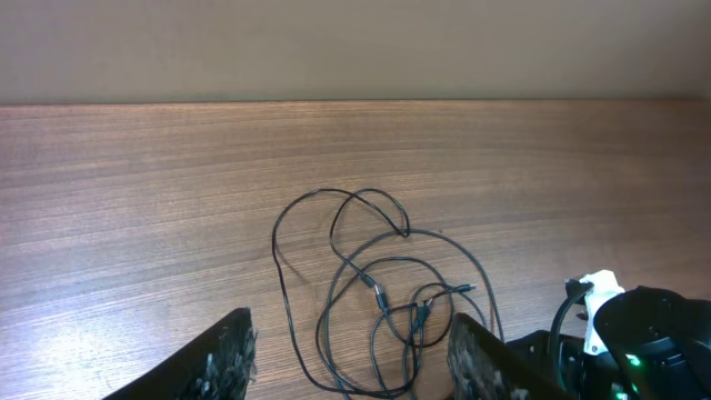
Tell me if the point at (371, 210) is beyond 0.26 m from the camera. Return a boolean. true
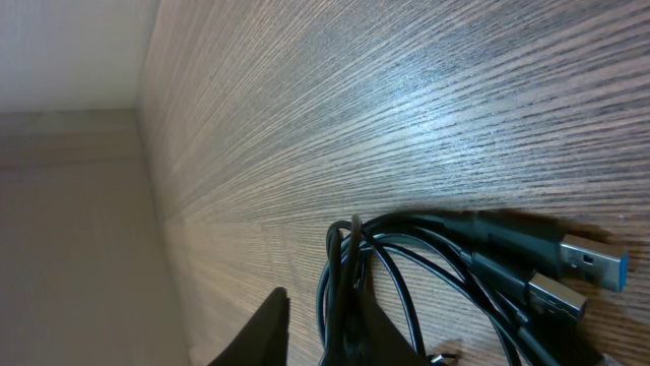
Tell me if the point at (273, 209) is beyond 0.16 m from the camera. Return a boolean. true
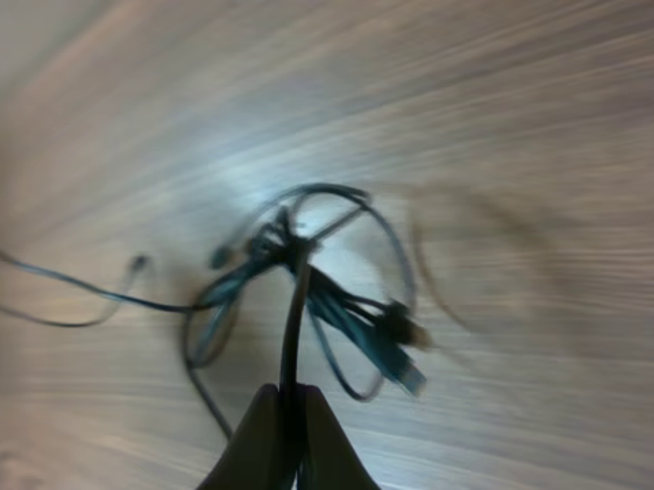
Tell me if the point at (271, 207) is beyond 0.5 m from the camera. Return a boolean. false
